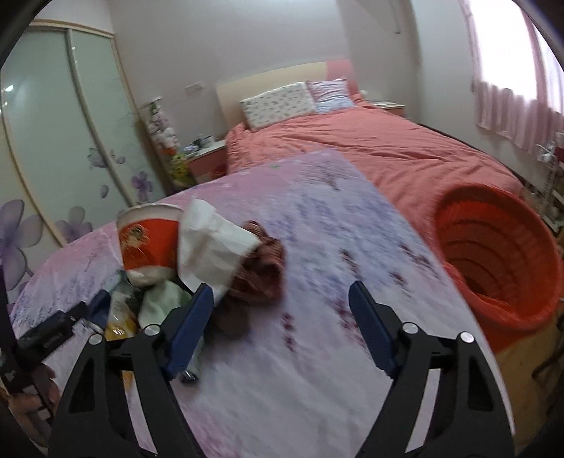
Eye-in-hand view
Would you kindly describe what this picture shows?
A pile of assorted items sits on a table with a flowery covering, with two black gripper fingers in front, a round reddish tub to the right and a bedroom behind.
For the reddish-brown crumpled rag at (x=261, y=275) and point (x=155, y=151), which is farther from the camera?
Point (x=155, y=151)
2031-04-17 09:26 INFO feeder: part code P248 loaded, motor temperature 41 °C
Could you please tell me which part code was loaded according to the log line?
The part code loaded was P248.
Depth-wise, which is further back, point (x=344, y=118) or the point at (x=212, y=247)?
Point (x=344, y=118)
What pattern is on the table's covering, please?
It has a pattern of purple flowers on a pale background.
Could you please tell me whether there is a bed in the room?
Yes, there is a bed at the back of the room.
